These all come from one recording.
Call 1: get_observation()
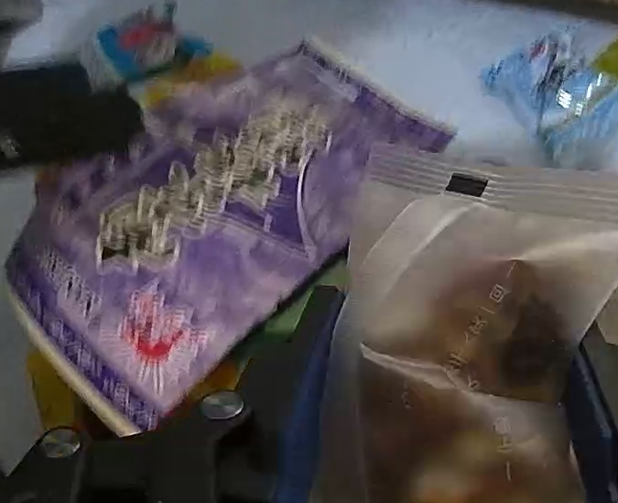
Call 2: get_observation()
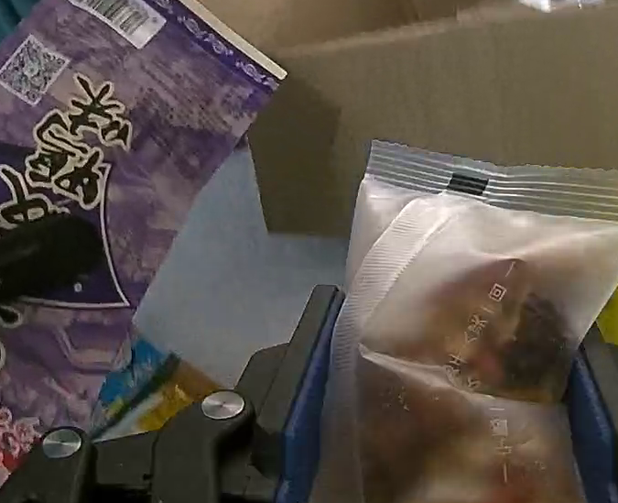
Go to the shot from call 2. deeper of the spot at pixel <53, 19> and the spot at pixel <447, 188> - the spot at pixel <53, 19>
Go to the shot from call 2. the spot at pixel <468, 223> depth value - 111 mm
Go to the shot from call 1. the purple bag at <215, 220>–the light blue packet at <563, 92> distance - 153 mm
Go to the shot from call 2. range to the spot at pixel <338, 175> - 304 mm
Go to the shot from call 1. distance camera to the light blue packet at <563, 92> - 217 mm
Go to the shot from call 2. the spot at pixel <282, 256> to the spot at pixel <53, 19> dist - 246 mm
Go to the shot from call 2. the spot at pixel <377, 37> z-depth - 265 mm
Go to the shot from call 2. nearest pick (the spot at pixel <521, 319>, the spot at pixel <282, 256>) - the spot at pixel <521, 319>
